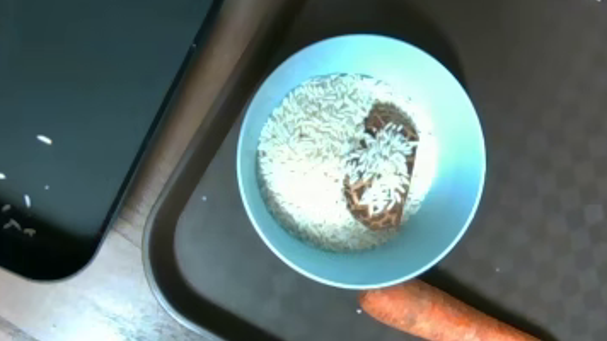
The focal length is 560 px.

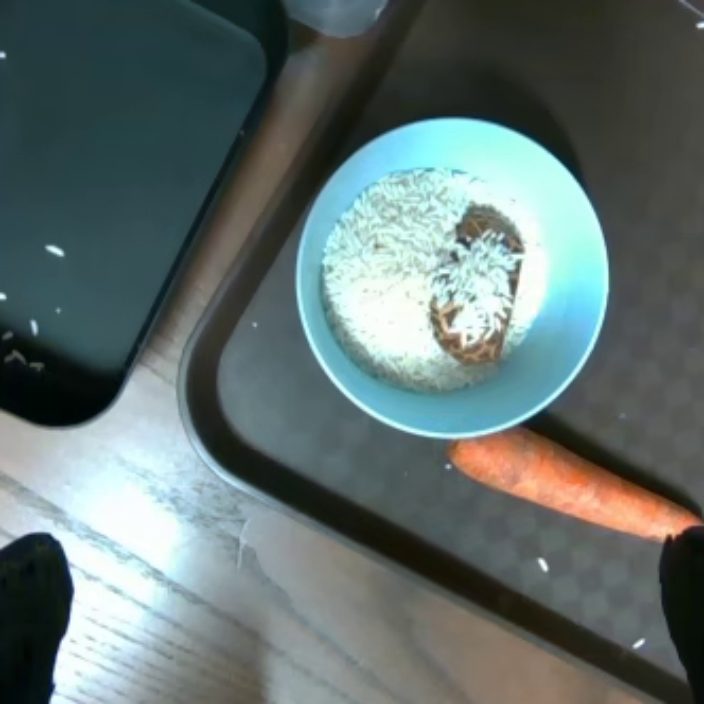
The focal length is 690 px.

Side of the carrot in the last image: right.
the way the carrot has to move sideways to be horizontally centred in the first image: left.
